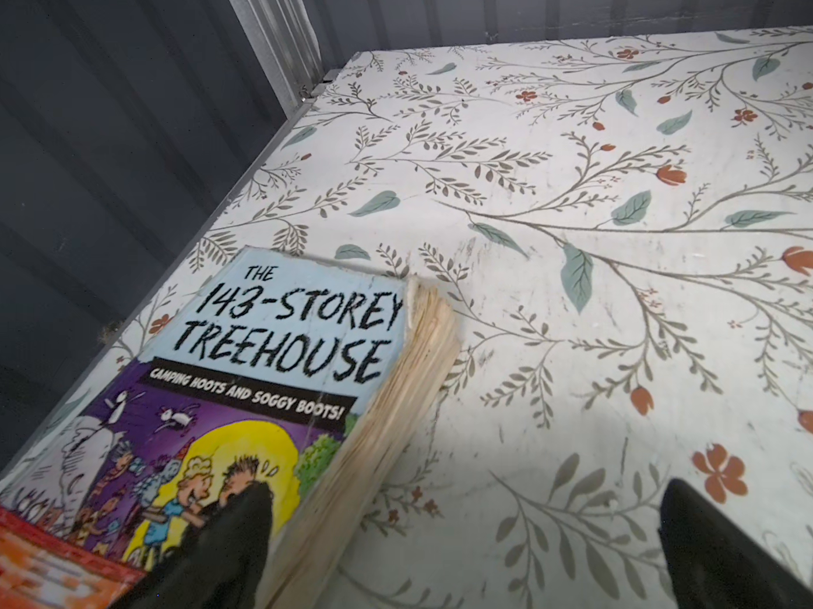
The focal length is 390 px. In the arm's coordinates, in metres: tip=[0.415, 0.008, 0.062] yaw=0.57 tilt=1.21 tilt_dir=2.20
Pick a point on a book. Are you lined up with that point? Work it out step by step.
Book: pixel (267, 354)
Where the gripper would land if it went straight down: (482, 549)
Offset right in the image ≈ -0.081 m
Offset up in the image ≈ 0.061 m
Image right, in the arm's axes = (cos(yaw), sin(yaw)) = (cos(0.57), sin(0.57)) = (0.842, 0.540)
Image up, in the arm's axes = (-sin(yaw), cos(yaw)) = (-0.540, 0.842)
Move = offset right × image right + offset up × image up = -0.081 × (0.842, 0.540) + 0.061 × (-0.540, 0.842) = (-0.101, 0.008) m
Goal = tip + move = (0.415, 0.008) + (-0.101, 0.008) = (0.314, 0.016) m
Distance to move = √((-0.101)² + 0.008²) = 0.101 m
Lined up (within 0.02 m)? 0.101 ≥ 0.02, so no
